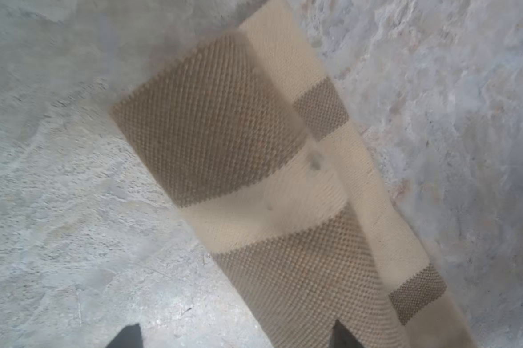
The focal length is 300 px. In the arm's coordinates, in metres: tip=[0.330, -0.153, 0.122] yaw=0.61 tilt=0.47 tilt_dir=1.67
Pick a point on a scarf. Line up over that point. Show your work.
Scarf: at (237, 143)
Going straight down, the gripper lands at: (211, 255)
Error right in the image ≈ 0.010 m
Error up in the image ≈ 0.055 m
Image right, in the arm's axes = (cos(yaw), sin(yaw)) = (cos(0.61), sin(0.61)) = (0.820, 0.573)
Image up, in the arm's axes = (-sin(yaw), cos(yaw)) = (-0.573, 0.820)
Move = error right · image right + error up · image up = 0.010 · (0.820, 0.573) + 0.055 · (-0.573, 0.820) = (-0.023, 0.051) m
Target = tip + move = (0.330, -0.153) + (-0.023, 0.051) = (0.307, -0.102) m
Distance to move = √((-0.023)² + 0.051²) = 0.056 m
Lined up before moving (within 0.02 m)? 0.056 ≥ 0.02, so no
